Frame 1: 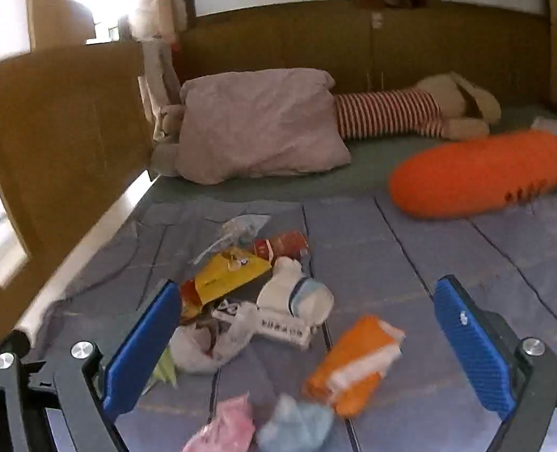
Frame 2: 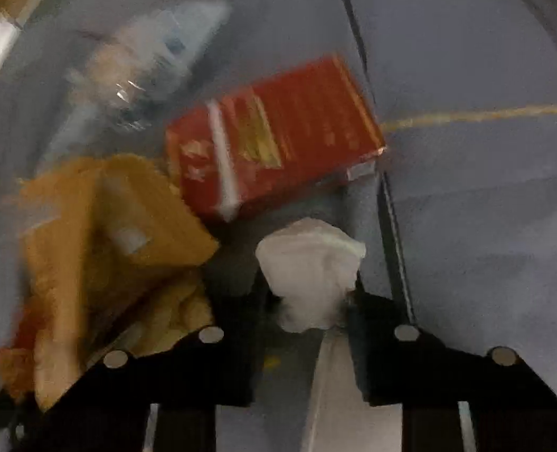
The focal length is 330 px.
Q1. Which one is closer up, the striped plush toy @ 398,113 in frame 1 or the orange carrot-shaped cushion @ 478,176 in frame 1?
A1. The orange carrot-shaped cushion.

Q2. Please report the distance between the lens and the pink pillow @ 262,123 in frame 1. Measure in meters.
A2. Roughly 0.89 m.

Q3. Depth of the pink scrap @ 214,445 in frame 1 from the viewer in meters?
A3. Roughly 0.26 m.

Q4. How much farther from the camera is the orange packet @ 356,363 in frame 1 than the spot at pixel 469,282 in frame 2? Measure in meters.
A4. 0.20 m.

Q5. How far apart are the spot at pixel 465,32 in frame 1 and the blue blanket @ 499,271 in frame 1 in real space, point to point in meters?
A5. Roughly 1.28 m.

